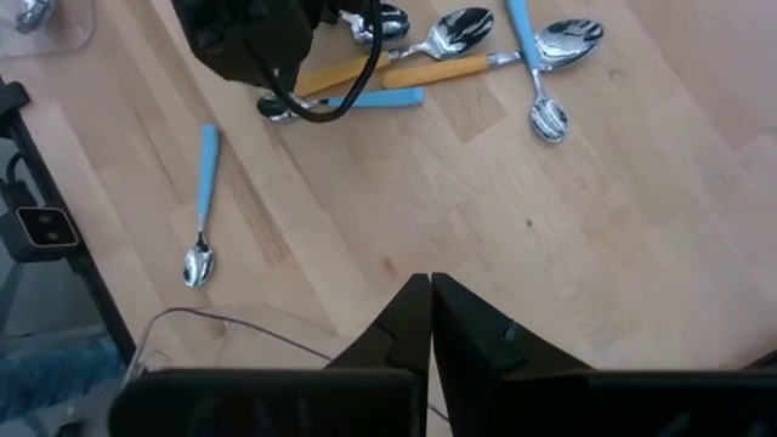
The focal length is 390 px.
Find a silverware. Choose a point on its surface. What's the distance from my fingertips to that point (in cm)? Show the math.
Where the fingertips would meet: at (428, 288), depth ≈ 10.9 cm
Silverware: at (200, 256), depth ≈ 37.0 cm
Forward = object depth - fingertip depth = 37.0 - 10.9 = 26.1 cm
Right of the fingertips ≈ -19.0 cm
Down from the fingertips ≈ 1.5 cm
Total distance = sqrt(forward^2 + right^2 + down^2) = sqrt(26.1^2 + (-19.0)^2 + 1.5^2) = 32.3 cm
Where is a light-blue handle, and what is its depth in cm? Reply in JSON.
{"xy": [527, 40], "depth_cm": 34.4}
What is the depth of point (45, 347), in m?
1.239
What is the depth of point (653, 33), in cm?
34.0
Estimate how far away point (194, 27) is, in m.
0.181
